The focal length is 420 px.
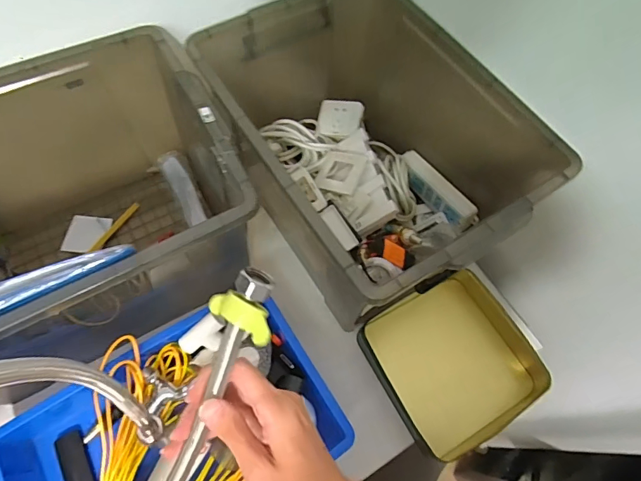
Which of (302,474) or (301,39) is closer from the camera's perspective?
(302,474)

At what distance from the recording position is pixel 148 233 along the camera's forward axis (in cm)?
79.1

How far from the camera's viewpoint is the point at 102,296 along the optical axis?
2.185 feet

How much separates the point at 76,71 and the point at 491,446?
138.1 centimetres

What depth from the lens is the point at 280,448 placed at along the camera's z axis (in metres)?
0.280

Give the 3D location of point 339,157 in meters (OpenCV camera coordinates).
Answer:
(0.036, -0.160, 0.795)

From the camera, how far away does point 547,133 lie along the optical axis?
562mm

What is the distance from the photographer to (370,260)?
2.565 ft

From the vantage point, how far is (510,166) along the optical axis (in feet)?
2.098

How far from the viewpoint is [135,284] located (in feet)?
2.255

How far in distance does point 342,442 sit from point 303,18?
0.667 m

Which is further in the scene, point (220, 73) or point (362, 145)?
point (362, 145)

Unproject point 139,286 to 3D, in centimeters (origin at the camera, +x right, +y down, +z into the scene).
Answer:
(-30.1, 7.6, 68.9)

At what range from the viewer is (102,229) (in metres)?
0.780

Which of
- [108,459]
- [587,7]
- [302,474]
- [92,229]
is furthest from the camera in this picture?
[92,229]

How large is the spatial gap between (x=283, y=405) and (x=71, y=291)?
292 mm

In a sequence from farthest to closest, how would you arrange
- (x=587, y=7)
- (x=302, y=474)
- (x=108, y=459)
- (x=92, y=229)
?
1. (x=92, y=229)
2. (x=108, y=459)
3. (x=587, y=7)
4. (x=302, y=474)

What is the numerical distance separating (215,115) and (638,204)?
0.571 m

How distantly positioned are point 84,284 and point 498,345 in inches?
26.45

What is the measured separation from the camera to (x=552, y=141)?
559mm

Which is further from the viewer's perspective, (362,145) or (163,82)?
(362,145)

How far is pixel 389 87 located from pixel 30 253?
753 mm

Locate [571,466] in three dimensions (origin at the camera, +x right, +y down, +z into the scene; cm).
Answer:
(58.7, 52.7, 99.0)
